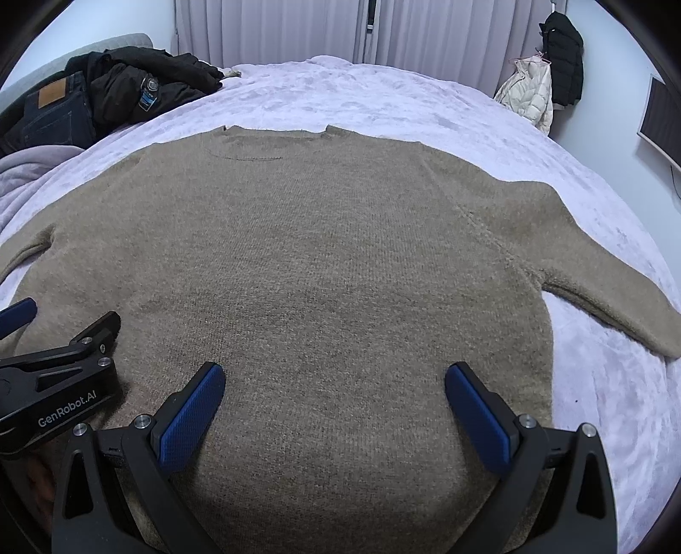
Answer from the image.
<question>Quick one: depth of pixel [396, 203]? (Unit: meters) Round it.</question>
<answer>0.17 meters</answer>
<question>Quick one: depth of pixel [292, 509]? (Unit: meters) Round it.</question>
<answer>0.07 meters</answer>
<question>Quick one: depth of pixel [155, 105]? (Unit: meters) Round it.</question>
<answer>0.38 meters</answer>
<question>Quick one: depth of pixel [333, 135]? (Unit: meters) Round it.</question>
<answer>0.25 meters</answer>
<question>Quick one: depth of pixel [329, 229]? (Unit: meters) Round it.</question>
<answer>0.15 meters</answer>
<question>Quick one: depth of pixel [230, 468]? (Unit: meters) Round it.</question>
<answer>0.07 meters</answer>
